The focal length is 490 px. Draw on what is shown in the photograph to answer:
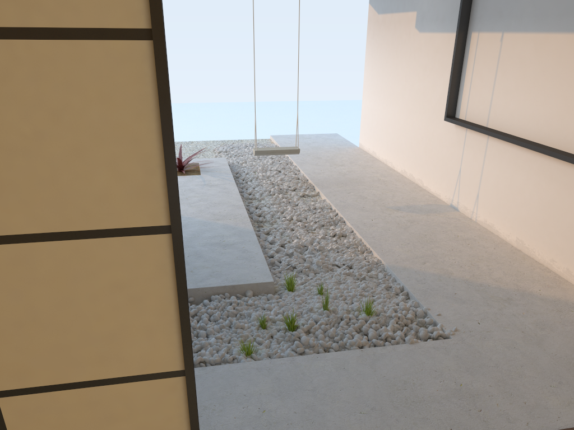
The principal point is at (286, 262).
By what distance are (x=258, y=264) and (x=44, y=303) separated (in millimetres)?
2555

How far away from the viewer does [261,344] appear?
261 cm

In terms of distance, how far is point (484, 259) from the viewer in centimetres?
353

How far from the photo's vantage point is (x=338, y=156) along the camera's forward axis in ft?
21.0

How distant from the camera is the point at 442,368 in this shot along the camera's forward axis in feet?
7.82

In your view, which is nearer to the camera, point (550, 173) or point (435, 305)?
point (435, 305)

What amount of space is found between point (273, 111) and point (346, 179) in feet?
32.5

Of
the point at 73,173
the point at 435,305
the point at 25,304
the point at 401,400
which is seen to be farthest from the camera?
the point at 435,305

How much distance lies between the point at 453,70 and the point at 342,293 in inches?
94.0

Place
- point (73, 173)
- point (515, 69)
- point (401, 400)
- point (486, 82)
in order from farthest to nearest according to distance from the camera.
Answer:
1. point (486, 82)
2. point (515, 69)
3. point (401, 400)
4. point (73, 173)

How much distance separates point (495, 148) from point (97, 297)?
3.80 m

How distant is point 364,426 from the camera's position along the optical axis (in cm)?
203

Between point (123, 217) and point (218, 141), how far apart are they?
700 cm

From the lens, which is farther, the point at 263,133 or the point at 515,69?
the point at 263,133

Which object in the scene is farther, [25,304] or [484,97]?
[484,97]

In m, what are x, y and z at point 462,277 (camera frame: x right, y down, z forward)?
(1.15, 0.11, 3.26)

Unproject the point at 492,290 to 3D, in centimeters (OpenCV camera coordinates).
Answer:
(129, 18, 310)

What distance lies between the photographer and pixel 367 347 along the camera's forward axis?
2.54 m

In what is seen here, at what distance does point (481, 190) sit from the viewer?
411cm

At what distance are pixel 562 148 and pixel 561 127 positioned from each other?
0.43 feet

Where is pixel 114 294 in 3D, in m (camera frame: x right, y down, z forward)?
(-0.26, 0.05, 0.75)

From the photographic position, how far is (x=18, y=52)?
1.95 ft

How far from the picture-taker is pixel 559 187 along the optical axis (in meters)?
3.24
